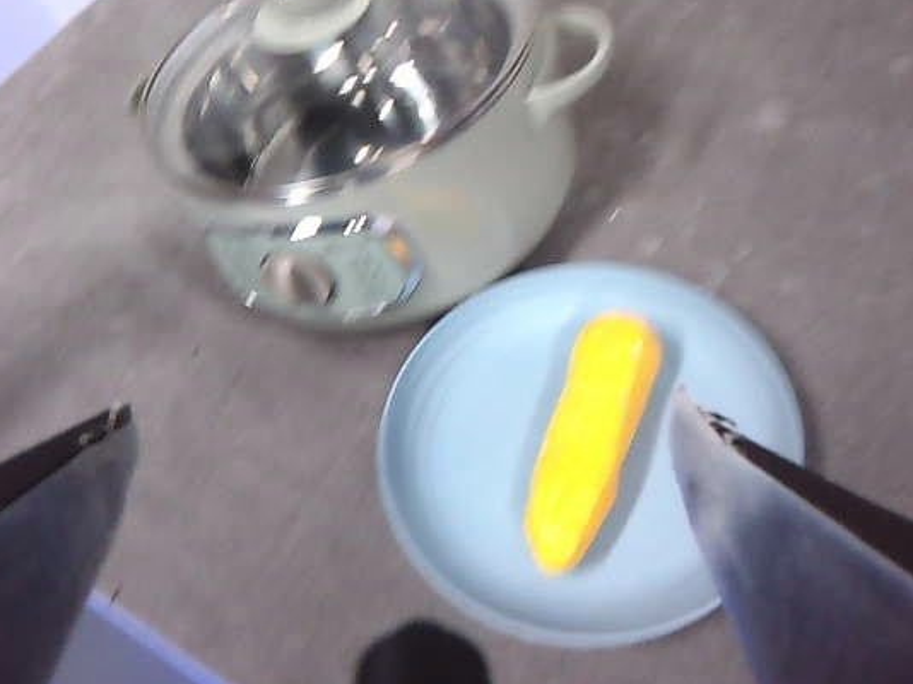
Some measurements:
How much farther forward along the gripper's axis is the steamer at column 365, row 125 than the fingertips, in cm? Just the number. 43
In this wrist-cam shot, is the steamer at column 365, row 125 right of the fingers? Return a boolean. False
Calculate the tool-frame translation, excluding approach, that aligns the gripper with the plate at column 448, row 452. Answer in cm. 2 right and 16 down
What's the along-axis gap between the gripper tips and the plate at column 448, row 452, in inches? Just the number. 9
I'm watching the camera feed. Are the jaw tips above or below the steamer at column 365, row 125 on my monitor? Below
